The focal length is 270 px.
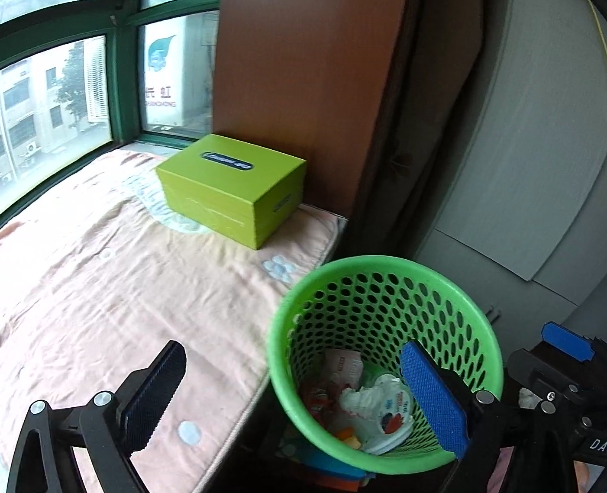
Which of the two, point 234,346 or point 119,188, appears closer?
point 234,346

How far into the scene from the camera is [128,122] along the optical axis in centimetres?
64.4

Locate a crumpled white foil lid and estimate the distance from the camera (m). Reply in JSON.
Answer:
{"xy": [358, 402], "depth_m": 0.329}

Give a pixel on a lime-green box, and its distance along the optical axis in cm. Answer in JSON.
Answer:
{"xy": [234, 186], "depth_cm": 34.1}

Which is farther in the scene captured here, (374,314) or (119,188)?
(119,188)

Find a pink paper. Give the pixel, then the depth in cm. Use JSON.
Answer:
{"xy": [342, 363], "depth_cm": 39.4}

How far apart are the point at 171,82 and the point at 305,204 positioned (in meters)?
0.801

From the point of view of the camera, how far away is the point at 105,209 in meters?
0.413

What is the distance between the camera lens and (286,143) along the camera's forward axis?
16.94 inches

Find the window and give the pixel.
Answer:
[29, 121]

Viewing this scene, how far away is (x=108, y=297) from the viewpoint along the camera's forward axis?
0.279 m

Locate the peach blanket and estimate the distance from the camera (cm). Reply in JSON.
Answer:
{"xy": [97, 303], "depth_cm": 26.8}

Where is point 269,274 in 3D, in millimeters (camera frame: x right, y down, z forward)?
(-45, 36, 347)

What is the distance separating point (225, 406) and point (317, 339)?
0.188 metres

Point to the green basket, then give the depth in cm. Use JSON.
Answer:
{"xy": [383, 268], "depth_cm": 35.1}

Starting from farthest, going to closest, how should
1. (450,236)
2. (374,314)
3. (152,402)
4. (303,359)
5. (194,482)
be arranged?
1. (450,236)
2. (374,314)
3. (303,359)
4. (194,482)
5. (152,402)

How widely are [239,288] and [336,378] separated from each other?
215 millimetres

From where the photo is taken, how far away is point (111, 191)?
460 millimetres

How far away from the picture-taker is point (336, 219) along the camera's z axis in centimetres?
45.7

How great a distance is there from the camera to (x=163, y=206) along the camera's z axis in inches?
17.25

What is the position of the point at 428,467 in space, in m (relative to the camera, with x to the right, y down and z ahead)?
(0.107, 0.177, 0.144)

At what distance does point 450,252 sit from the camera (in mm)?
658

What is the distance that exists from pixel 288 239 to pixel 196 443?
0.304m
